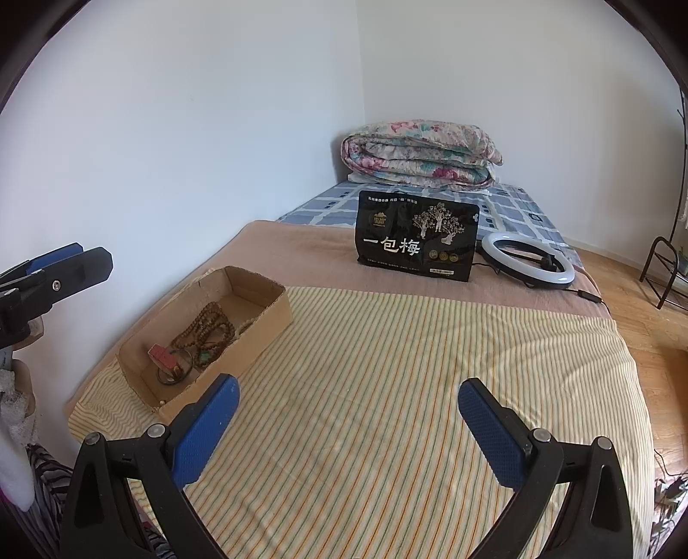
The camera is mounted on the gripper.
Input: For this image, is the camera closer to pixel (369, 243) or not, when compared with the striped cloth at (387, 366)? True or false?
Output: false
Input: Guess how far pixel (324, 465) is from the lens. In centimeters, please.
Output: Estimated at 23.6cm.
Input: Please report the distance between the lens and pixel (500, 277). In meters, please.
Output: Roughly 0.487m.
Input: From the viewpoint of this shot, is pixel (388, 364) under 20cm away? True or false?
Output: false
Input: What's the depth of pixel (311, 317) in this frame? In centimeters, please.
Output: That's 42.2cm.
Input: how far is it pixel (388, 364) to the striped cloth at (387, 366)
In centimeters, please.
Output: I'd say 0.2cm.
